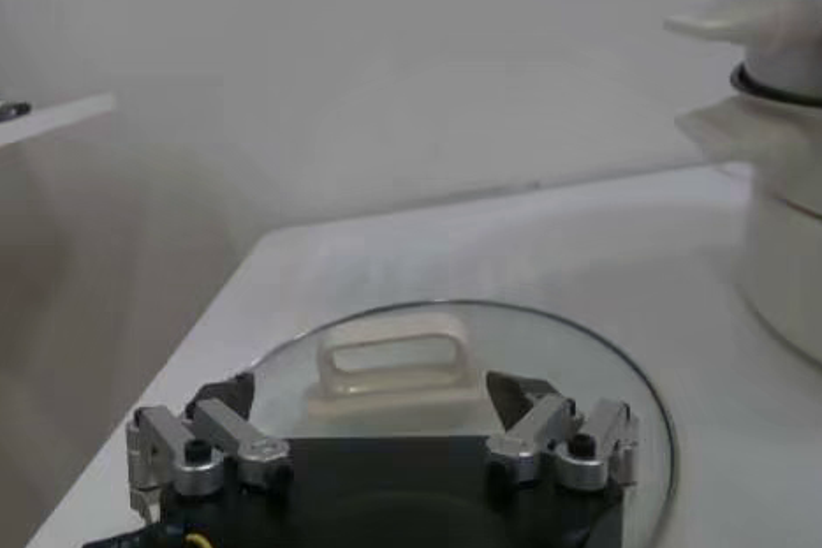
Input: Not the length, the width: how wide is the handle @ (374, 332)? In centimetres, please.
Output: 4.4 centimetres.
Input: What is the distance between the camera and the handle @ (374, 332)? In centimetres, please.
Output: 32.0 centimetres.
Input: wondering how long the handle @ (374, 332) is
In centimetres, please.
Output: 8.3 centimetres.
